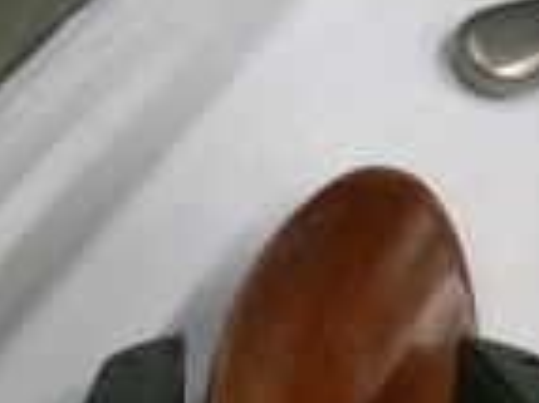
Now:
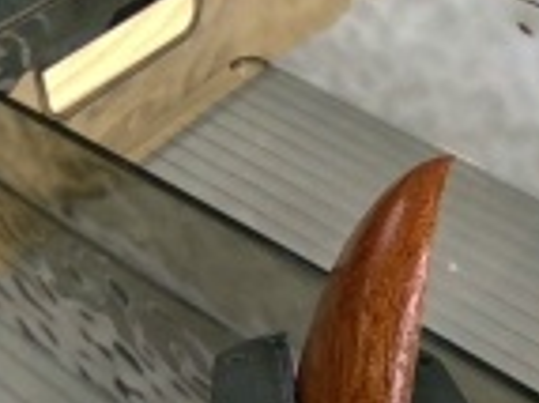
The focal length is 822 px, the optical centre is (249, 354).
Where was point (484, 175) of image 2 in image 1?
out of view
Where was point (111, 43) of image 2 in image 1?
out of view
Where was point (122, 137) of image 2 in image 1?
out of view
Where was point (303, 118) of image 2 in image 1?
out of view
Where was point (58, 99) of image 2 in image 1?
out of view
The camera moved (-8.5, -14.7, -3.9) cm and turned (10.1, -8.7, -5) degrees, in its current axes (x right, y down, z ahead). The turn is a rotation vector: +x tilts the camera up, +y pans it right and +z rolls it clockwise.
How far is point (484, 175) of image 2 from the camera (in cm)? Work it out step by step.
Same point in image 1: out of view, so can't triangulate
Estimated depth: about 33.1 cm
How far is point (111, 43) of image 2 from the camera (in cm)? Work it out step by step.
Same point in image 1: out of view, so can't triangulate
Estimated depth: about 29.8 cm
